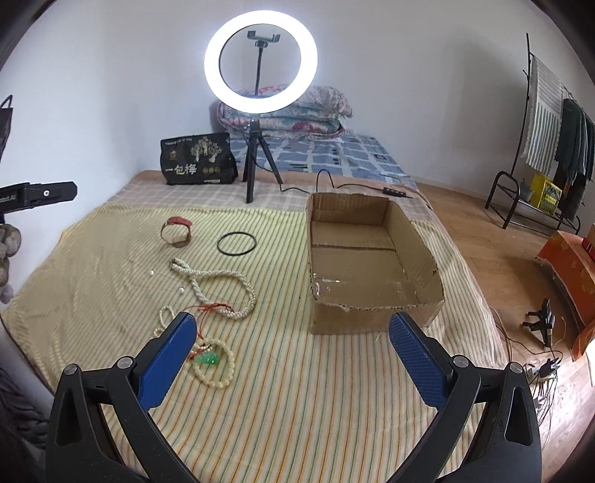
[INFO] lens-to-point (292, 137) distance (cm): 116.4
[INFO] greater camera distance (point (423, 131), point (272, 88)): point (423, 131)
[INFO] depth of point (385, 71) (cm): 116.7
